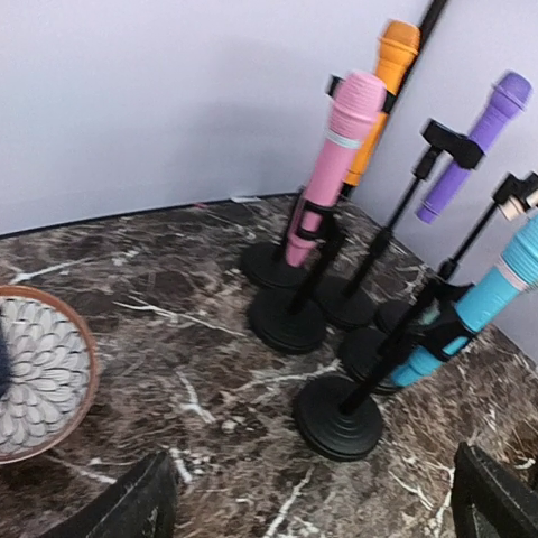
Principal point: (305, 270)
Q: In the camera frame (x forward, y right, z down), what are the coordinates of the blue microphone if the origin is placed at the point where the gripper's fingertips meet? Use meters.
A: [0.190, 0.192, -0.075]
